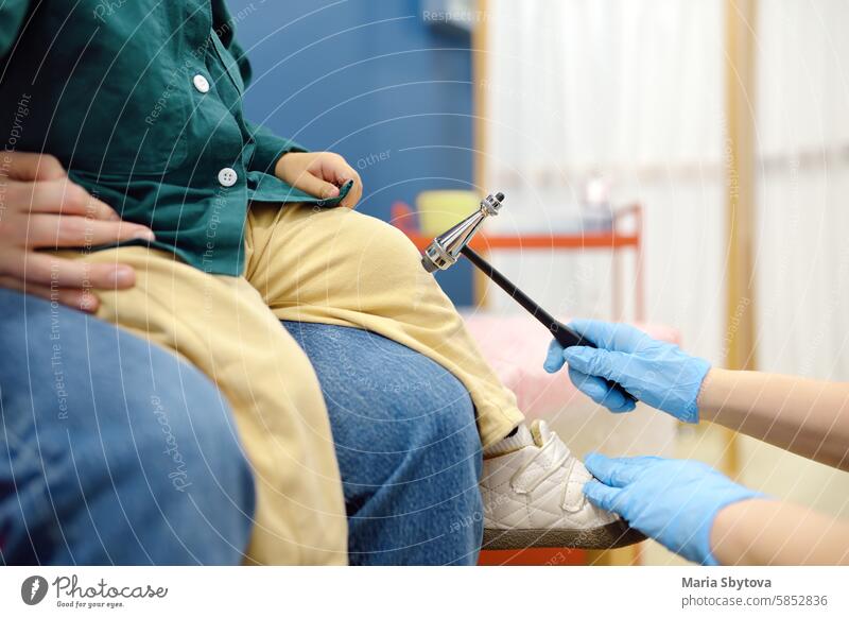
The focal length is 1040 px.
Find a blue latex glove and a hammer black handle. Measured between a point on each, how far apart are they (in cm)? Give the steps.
Blue latex glove: at (664, 498), depth ≈ 87.1 cm
Hammer black handle: at (534, 309), depth ≈ 92.8 cm
Difference in the image plane ≈ 18.8 cm
Depth difference = 92.8 − 87.1 = 5.7 cm
Straight-line distance = √(difference in the image plane² + depth difference²) = √(18.8² + 5.7²) = 19.6 cm
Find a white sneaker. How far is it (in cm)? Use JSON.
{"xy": [542, 497], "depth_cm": 90.0}
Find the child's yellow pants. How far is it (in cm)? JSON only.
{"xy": [279, 368], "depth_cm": 74.6}
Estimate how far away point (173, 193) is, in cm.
80.1
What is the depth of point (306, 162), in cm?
90.9
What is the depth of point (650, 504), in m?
0.871
